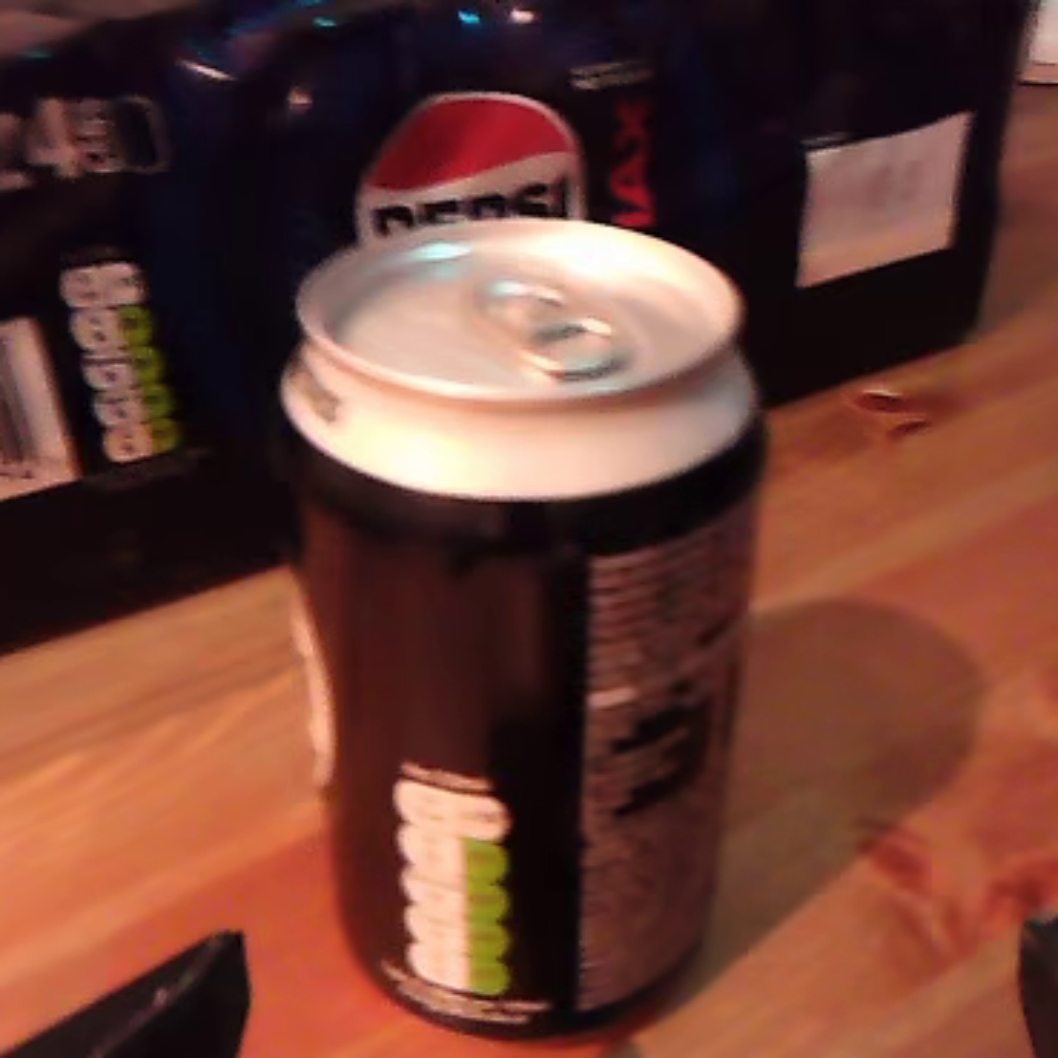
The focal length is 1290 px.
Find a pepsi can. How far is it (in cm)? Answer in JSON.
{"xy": [523, 463], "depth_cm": 14.5}
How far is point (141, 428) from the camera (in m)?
0.275
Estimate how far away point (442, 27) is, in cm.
27.7
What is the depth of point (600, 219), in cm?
31.6
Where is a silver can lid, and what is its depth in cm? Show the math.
Location: (517, 313)
Edges: (299, 313), (741, 313)
Size in pixels = 741 - 299 = 442 px
Actual size: about 5.4 cm
Distance = focal length * actual size / size in pixels = 1290 * 5.4 / 442 = 15.8 cm
